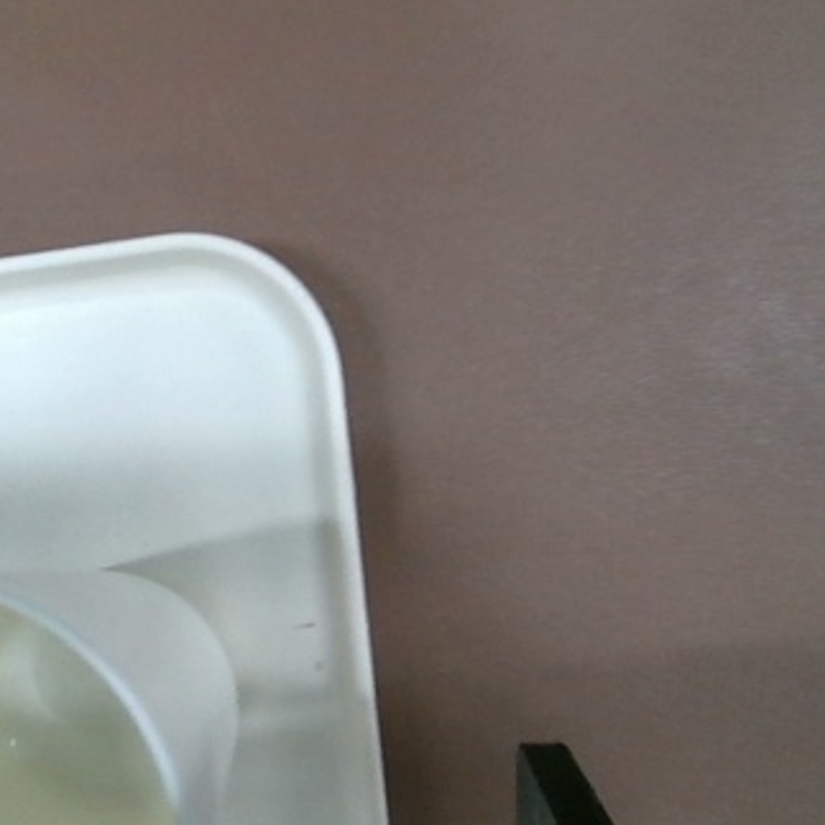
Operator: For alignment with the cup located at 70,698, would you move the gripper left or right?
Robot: I'd say left.
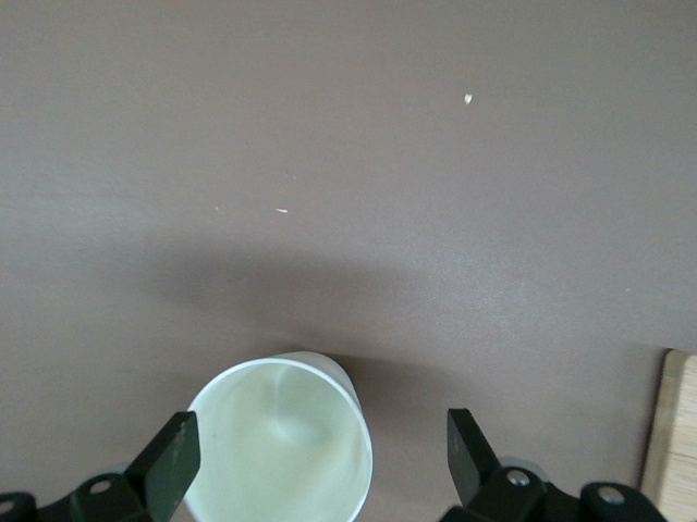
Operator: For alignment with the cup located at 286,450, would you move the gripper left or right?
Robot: I'd say left.
